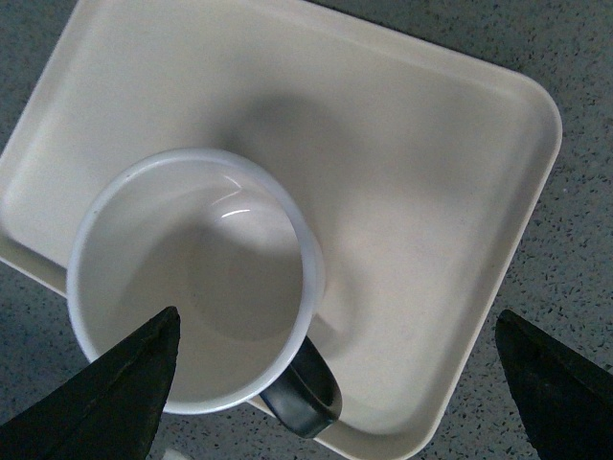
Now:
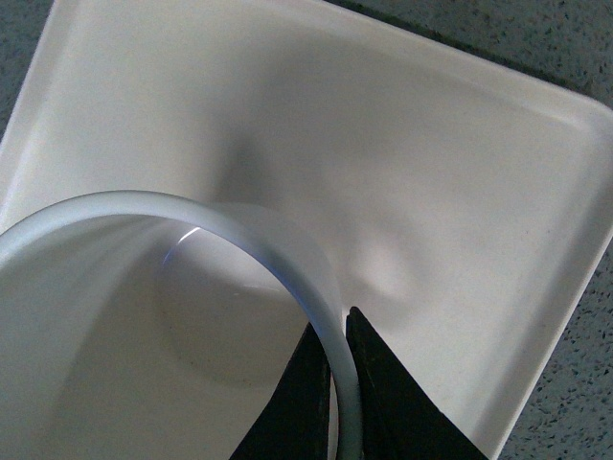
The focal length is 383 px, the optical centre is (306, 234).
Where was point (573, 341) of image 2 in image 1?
[520, 282]
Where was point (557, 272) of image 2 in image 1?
[503, 221]
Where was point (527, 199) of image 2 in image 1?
[475, 160]
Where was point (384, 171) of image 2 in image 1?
[353, 138]
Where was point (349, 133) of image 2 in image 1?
[323, 108]
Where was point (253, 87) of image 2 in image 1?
[243, 72]
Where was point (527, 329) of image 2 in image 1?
[479, 271]
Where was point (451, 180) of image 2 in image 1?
[410, 145]
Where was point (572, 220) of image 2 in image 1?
[513, 177]
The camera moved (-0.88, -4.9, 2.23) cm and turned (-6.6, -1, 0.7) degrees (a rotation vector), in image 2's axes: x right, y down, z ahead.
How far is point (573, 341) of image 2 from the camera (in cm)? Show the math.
Same point in image 1: (520, 282)
Lens distortion: small
Without the rotation = (520, 282) rotated by (6.6, 1, -0.7) degrees = (528, 235)
Shift in y = 235 - 341 = -106 px
Pixels from centre = 235 - 234 = 1 px
Depth = (focal length · move down - pixels from centre · move ahead) / shift = (383 · (-4.9) - 1 · 2.23) / (-106) = (-1876.7 - 2.23) / (-106) = -1878.93 / (-106) = 17.7 cm
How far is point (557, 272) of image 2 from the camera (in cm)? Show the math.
Same point in image 1: (503, 221)
Lens distortion: small
Without the rotation = (503, 221) rotated by (6.6, 1, -0.7) degrees = (513, 174)
Shift in y = 174 - 272 = -98 px
Pixels from centre = 174 - 234 = -60 px
Depth = (focal length · move down - pixels from centre · move ahead) / shift = (383 · (-4.9) - (-60) · 2.23) / (-98) = (-1876.7 - (-133.8)) / (-98) = -1742.9 / (-98) = 17.8 cm
